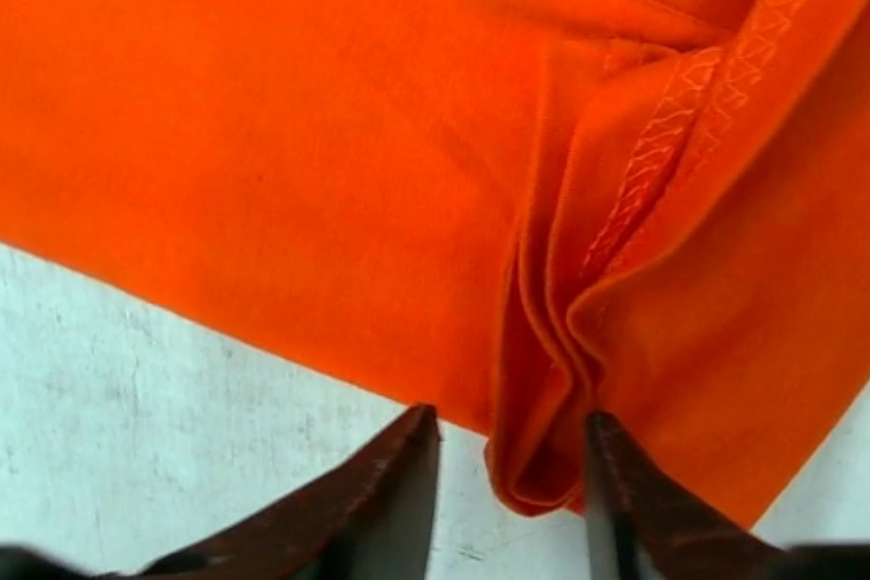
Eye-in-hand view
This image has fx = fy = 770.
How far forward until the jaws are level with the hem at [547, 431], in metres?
0.005 m.
